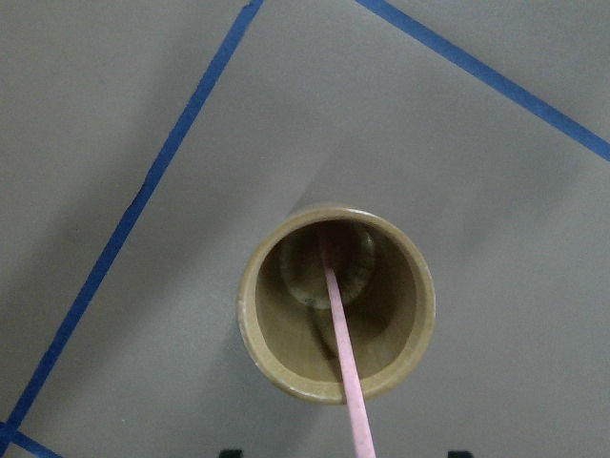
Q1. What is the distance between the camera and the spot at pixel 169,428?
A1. 32.4 centimeters.

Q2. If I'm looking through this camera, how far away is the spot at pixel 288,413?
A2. 32.1 centimeters.

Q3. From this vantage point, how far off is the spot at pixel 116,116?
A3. 30.3 centimeters.

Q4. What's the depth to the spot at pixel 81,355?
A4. 32.0 centimeters.

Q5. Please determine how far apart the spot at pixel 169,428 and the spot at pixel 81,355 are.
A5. 8.4 centimeters.

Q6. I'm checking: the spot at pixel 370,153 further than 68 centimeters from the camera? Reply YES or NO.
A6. NO.

